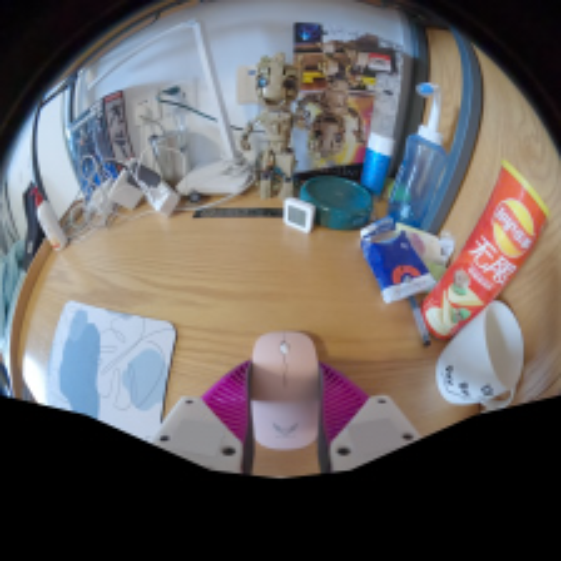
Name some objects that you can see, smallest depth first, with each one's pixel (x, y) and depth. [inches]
1. blue tissue pack: [389, 254], 10.4 in
2. blue pump bottle: [414, 191], 11.2 in
3. white digital clock: [299, 214], 11.9 in
4. blue spray can: [376, 161], 12.3 in
5. teal round container: [341, 204], 12.4 in
6. white power adapter: [159, 194], 12.8 in
7. white power adapter: [123, 191], 13.2 in
8. white desk lamp: [231, 174], 15.4 in

